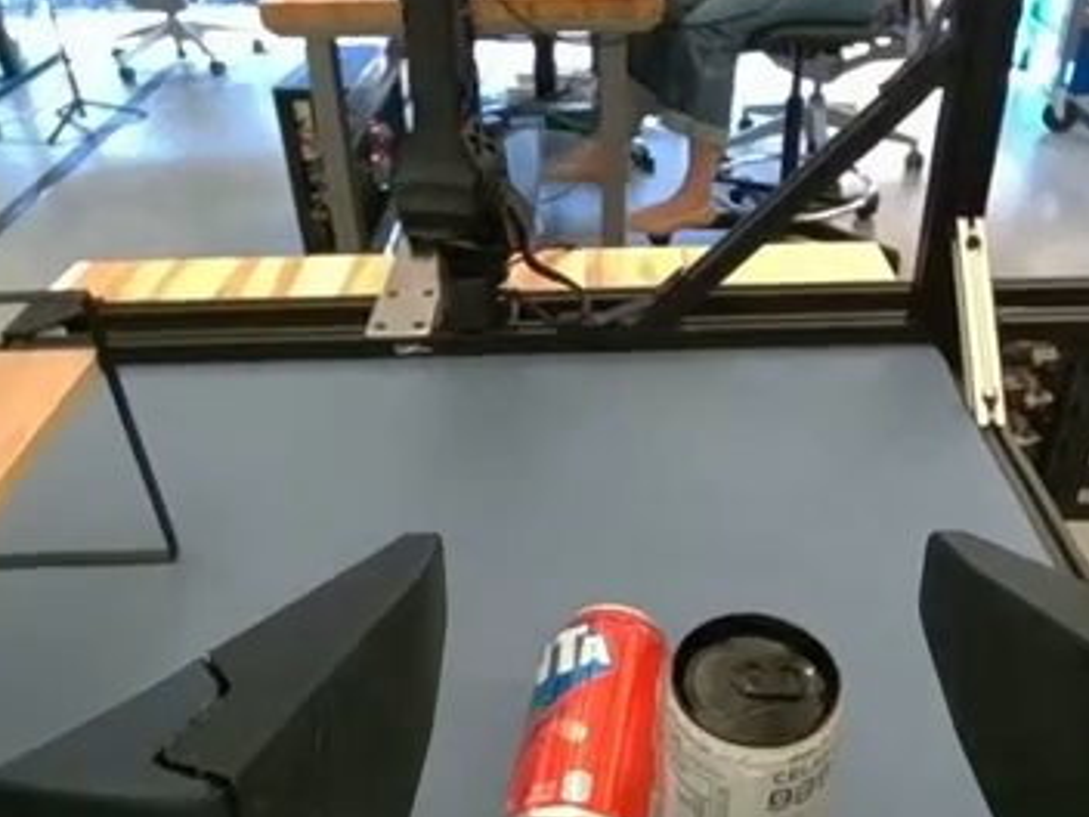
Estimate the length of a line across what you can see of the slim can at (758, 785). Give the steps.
Real size ≈ 5.1 cm
Edges: (664, 779), (828, 790)
Size in pixels = √((828 - 664)² + (790 - 779)²) = 164 px
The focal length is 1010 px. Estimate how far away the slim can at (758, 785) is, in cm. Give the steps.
Depth = focal length · real size / size in pixels = 1010 · 5.1 / 164 = 31.4 cm
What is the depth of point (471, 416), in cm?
69.3
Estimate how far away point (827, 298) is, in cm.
78.6
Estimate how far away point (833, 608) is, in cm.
54.1
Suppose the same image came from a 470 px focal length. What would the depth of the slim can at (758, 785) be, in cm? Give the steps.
Depth = focal length · real size / size in pixels = 470 · 5.1 / 164 = 14.6 cm
